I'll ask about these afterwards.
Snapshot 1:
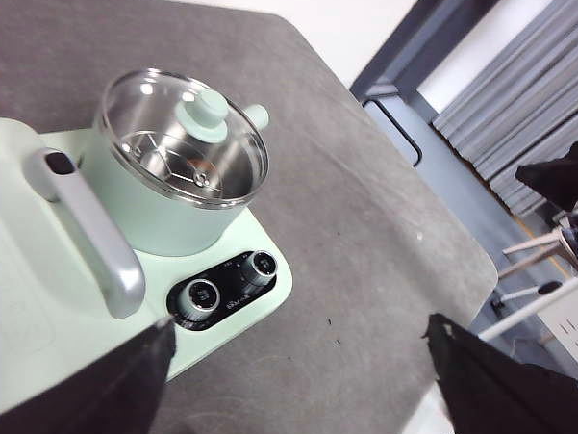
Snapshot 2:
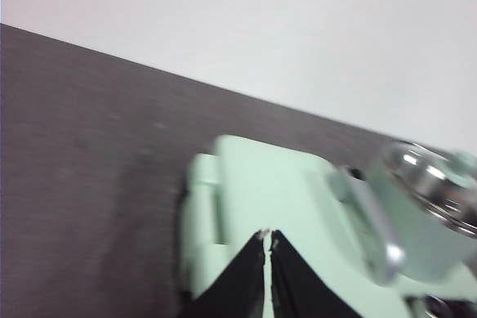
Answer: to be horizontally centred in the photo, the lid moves left.
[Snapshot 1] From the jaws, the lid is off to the left as seen in the photo.
